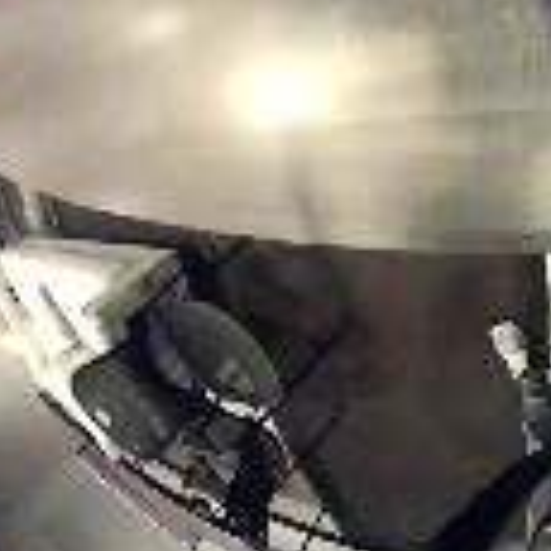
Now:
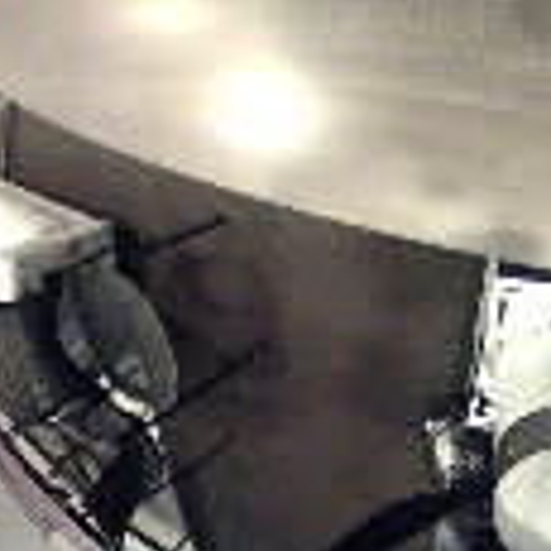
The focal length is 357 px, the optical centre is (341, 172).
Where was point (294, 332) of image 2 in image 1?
[373, 302]
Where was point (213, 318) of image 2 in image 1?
[295, 305]
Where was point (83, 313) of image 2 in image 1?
[174, 338]
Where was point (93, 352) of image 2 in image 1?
[193, 371]
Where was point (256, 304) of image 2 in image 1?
[330, 285]
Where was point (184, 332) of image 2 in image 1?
[272, 326]
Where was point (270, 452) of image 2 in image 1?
[380, 415]
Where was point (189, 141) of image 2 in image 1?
[225, 203]
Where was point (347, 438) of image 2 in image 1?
[447, 387]
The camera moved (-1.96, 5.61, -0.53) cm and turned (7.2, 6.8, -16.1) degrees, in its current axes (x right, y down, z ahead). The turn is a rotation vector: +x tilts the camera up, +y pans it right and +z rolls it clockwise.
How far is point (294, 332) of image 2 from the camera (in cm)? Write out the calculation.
Match in image 1: (373, 302)
Lens distortion: too large to triangulate
Estimated depth ≈ 123.0 cm
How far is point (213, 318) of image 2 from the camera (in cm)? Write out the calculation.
Match in image 1: (295, 305)
Lens distortion: too large to triangulate
Estimated depth ≈ 135.9 cm
